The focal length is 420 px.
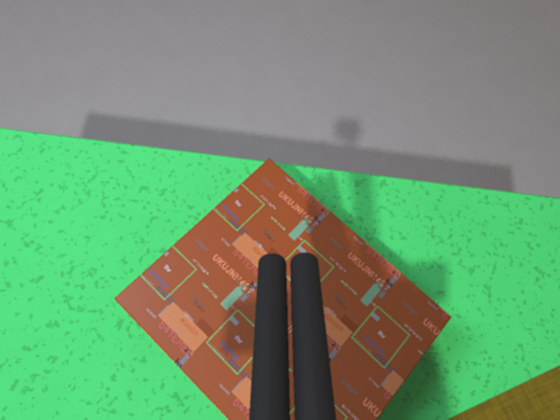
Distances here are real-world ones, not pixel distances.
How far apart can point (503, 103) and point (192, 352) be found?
1453 mm

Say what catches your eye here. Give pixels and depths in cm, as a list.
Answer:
- box (220, 297): 22.0 cm

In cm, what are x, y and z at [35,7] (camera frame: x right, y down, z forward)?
(-78.1, -64.7, 134.4)

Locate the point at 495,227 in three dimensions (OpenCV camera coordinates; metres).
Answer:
(0.153, 0.012, 0.298)

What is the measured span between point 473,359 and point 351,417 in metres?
0.10

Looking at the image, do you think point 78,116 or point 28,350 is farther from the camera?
point 78,116

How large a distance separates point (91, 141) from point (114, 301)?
11.5cm

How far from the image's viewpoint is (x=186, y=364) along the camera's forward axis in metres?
0.21

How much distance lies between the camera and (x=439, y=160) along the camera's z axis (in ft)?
4.15

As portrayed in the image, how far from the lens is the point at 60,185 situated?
0.28 metres

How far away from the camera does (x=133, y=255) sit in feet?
0.88

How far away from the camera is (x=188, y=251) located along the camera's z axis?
8.95 inches

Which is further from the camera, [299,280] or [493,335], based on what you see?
[493,335]

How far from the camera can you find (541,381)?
0.26m

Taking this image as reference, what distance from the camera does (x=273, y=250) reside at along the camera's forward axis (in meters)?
0.23

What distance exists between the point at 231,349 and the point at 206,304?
0.03m

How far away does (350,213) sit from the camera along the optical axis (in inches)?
11.49

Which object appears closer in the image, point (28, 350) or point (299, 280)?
point (299, 280)
